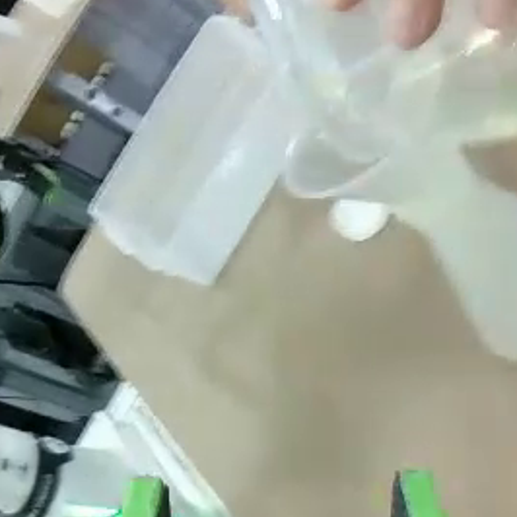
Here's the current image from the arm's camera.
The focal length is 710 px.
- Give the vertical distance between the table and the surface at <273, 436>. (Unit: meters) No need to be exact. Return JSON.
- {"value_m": 0.00}
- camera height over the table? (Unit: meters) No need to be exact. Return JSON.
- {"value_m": 0.43}
